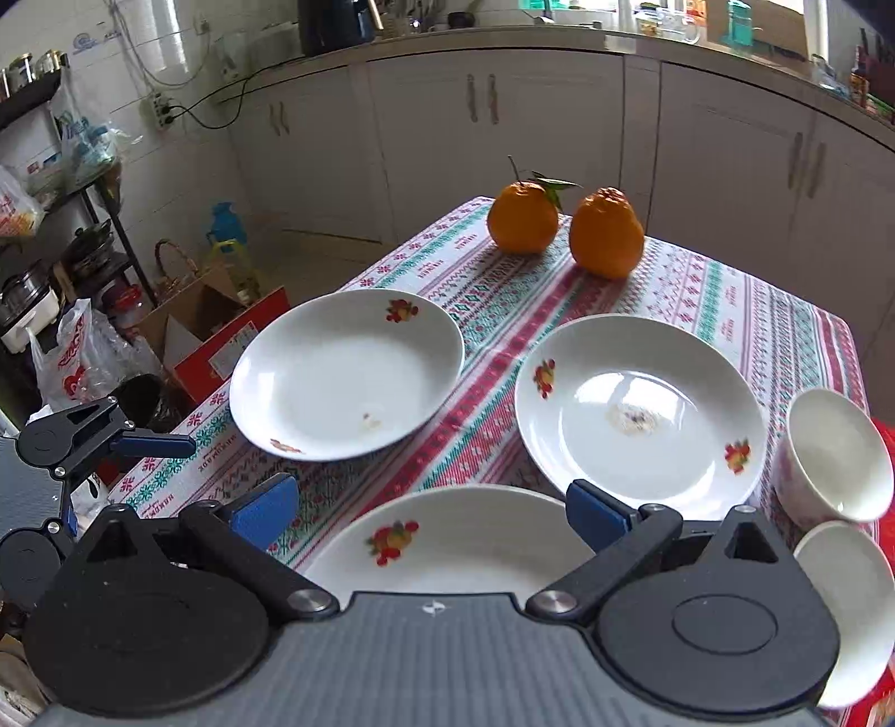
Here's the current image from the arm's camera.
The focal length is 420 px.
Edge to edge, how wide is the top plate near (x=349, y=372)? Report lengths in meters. 0.180
